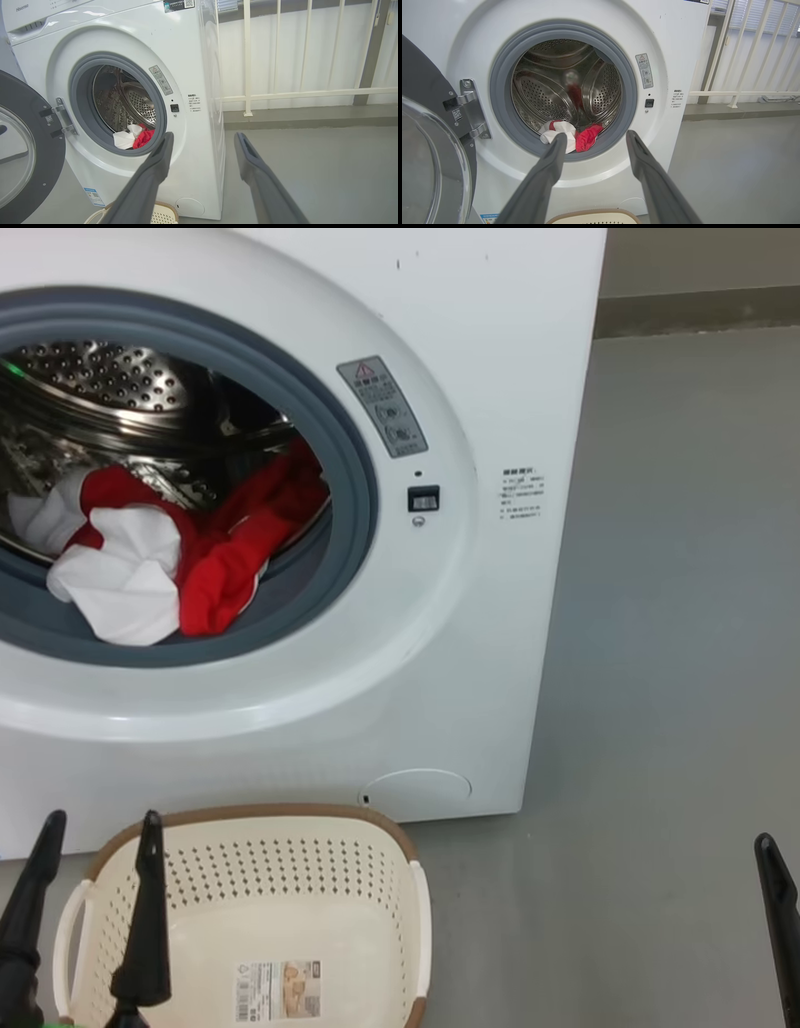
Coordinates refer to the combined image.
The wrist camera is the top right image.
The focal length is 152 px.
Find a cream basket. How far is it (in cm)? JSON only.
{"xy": [595, 216], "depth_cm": 42.6}
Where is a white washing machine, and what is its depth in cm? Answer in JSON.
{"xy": [682, 56], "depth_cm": 32.0}
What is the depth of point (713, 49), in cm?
120.2
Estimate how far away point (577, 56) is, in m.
0.582
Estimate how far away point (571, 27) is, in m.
0.277
